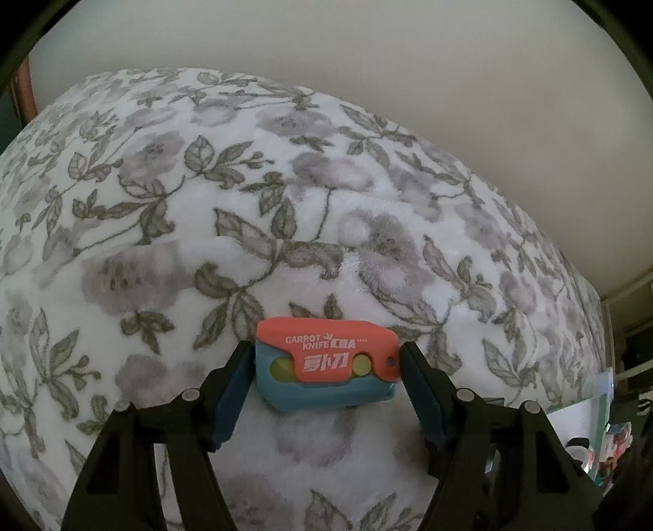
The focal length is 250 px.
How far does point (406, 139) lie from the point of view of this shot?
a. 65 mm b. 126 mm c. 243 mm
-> c
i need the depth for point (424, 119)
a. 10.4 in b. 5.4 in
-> a
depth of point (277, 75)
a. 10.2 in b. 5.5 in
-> a
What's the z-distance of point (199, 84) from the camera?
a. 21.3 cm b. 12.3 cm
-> a
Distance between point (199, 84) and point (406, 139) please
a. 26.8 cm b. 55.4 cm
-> a
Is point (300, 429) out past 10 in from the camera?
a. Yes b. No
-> b
